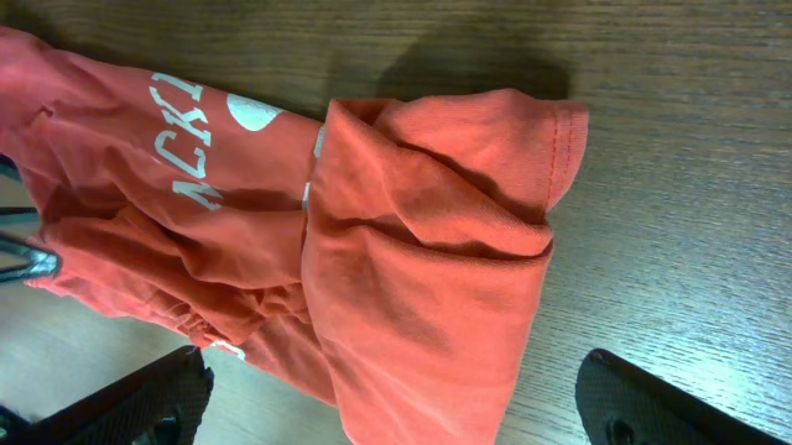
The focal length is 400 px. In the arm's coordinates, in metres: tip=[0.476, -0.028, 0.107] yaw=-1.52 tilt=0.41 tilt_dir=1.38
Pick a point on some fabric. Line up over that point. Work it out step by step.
Fabric: pixel (348, 263)
Going straight down, the gripper lands at: (465, 254)
Gap right in the image ≈ -0.055 m
Gap up in the image ≈ -0.016 m
Image right, in the arm's axes = (cos(yaw), sin(yaw)) = (cos(-1.52), sin(-1.52)) = (0.051, -0.999)
Image up, in the arm's axes = (-sin(yaw), cos(yaw)) = (0.999, 0.051)
Move = gap right × image right + gap up × image up = -0.055 × (0.051, -0.999) + (-0.016) × (0.999, 0.051) = (-0.019, 0.054) m
Target = tip + move = (0.476, -0.028) + (-0.019, 0.054) = (0.457, 0.026) m
Length of the move = √((-0.019)² + 0.054²) = 0.057 m
Lined up before the move (within 0.02 m)? 0.057 ≥ 0.02, so no
